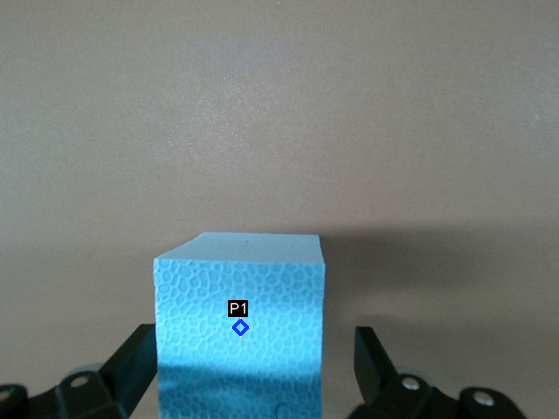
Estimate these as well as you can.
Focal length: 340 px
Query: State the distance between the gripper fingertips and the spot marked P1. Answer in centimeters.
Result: 5.6
